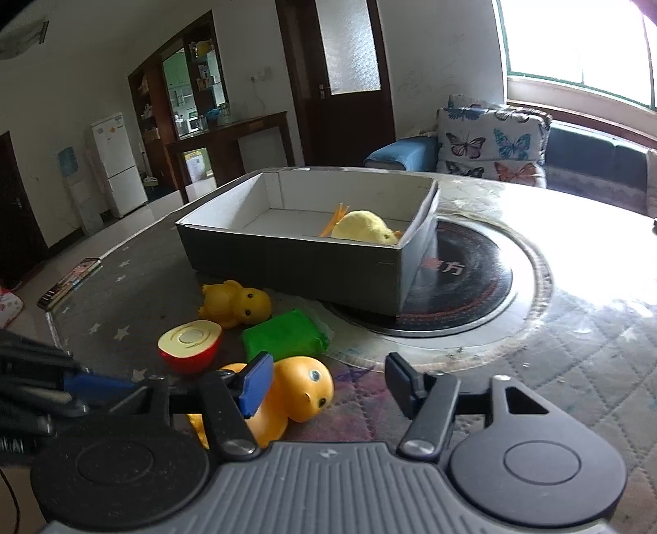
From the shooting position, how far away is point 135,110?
3.373 m

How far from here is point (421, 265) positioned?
32.7 cm

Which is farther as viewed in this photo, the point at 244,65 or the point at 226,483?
the point at 244,65

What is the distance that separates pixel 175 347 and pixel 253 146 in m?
2.871

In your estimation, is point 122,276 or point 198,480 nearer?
point 198,480

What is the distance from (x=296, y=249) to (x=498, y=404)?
0.219 meters

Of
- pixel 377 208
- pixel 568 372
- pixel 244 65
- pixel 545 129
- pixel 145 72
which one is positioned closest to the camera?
pixel 568 372

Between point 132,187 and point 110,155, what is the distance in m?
0.585

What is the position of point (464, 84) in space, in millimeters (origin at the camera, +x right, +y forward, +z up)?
(856, 1469, 1251)

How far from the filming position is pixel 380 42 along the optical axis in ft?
5.171

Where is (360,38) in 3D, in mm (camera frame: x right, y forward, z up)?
(266, 1865, 1991)

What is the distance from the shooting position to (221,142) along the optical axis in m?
2.007

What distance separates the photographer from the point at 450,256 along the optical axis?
1.103 feet

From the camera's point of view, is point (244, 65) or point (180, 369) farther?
point (244, 65)

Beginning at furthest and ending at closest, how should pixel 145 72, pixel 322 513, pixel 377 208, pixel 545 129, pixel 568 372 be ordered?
pixel 145 72 > pixel 545 129 > pixel 377 208 > pixel 568 372 > pixel 322 513

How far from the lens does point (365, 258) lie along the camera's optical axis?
9.51 inches

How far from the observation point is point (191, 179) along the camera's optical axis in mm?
3764

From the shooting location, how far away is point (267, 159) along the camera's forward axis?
106.04 inches

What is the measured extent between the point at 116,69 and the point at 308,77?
3378 millimetres

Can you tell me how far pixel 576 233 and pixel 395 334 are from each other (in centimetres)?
33.6

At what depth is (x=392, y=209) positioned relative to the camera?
403mm

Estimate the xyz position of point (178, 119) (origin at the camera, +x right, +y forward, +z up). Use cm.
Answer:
(-221.2, 364.0, 243.8)

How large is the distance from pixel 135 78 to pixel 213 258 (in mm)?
4868
